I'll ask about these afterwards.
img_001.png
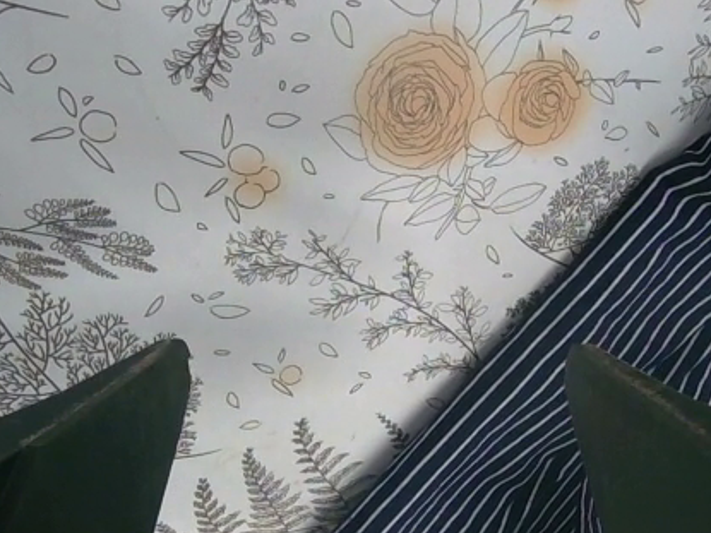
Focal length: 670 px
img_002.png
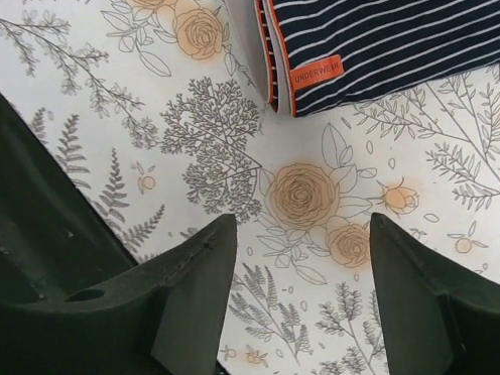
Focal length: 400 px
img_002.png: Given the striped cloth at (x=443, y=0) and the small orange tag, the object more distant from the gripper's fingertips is the striped cloth.
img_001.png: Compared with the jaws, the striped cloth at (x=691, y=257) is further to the right in the image.
